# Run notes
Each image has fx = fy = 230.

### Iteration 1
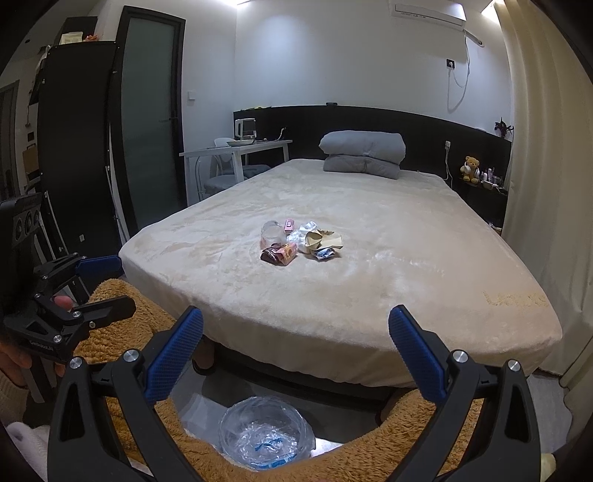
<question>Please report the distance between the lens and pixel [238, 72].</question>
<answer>About 200.9 cm.</answer>
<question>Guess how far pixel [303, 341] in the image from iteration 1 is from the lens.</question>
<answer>Estimated at 43.4 cm.</answer>
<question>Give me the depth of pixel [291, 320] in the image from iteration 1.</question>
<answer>Looks like 44.6 cm.</answer>

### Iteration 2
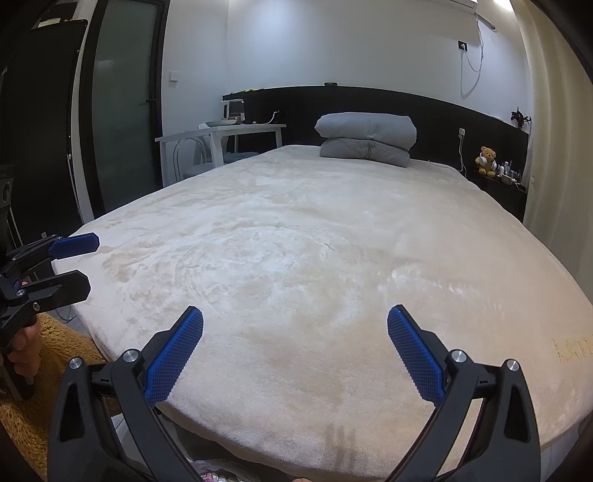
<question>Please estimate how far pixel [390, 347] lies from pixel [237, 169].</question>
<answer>101.6 cm</answer>
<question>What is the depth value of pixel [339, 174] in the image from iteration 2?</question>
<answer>It's about 89.7 cm away.</answer>
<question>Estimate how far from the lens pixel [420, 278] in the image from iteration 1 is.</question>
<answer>I'd say 49.6 cm.</answer>
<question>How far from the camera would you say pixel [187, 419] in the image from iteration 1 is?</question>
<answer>That's 57.1 cm.</answer>
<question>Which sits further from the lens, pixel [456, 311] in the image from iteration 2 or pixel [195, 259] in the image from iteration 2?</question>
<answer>It's pixel [195, 259] in the image from iteration 2.</answer>
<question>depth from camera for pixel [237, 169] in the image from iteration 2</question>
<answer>102.9 cm, roughly.</answer>
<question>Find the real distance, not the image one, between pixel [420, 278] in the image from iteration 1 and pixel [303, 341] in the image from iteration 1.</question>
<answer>Close to 32.0 cm.</answer>
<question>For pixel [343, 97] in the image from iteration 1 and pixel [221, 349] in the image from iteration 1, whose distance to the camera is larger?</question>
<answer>Looks like pixel [343, 97] in the image from iteration 1.</answer>
